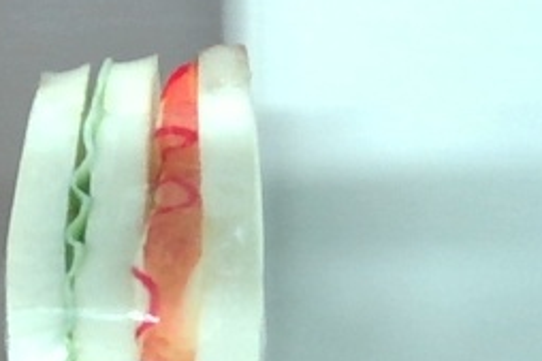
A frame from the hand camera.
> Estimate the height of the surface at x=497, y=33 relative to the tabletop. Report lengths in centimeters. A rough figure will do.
Approx. 0 centimeters
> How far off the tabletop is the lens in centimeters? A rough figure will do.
Approx. 30 centimeters
